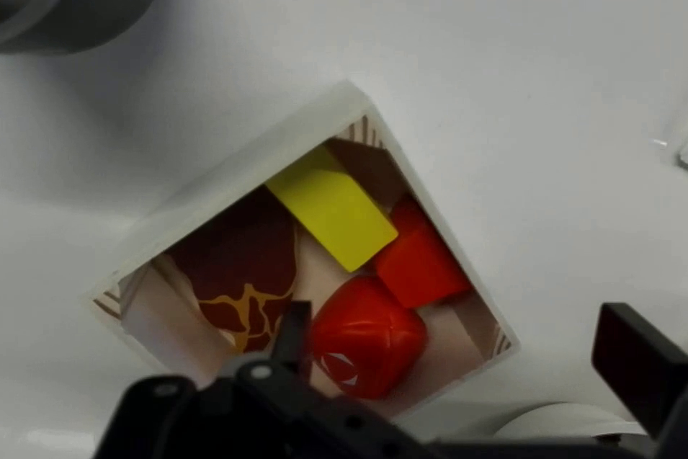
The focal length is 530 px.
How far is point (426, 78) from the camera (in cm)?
24.1
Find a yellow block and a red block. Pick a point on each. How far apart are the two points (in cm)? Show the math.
Yellow block: pixel (315, 188), depth ≈ 22.1 cm
Red block: pixel (417, 267), depth ≈ 23.4 cm
Offset across the image ≈ 5.6 cm
Depth offset = 23.4 - 22.1 = 1.3 cm
Straight-line distance = √(offset across the image² + depth offset²) = √(5.6² + 1.3²) = 5.7 cm
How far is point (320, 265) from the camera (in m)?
0.267
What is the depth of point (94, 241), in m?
0.252
